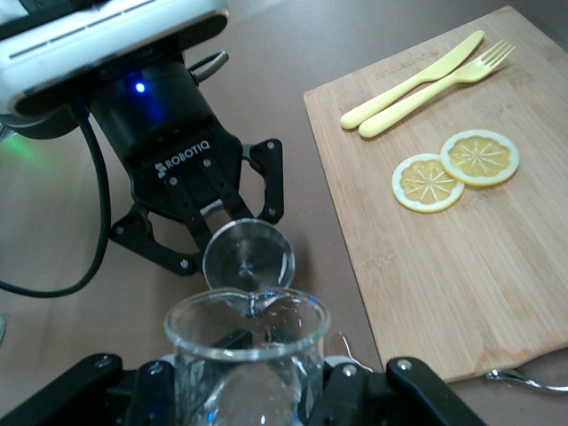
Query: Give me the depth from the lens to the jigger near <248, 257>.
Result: 7.9 inches
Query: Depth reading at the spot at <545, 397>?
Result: 8.3 inches
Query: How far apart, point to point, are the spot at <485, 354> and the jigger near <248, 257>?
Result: 6.4 inches
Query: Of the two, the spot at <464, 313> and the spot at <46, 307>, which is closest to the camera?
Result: the spot at <464, 313>
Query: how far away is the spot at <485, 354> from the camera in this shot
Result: 8.5 inches
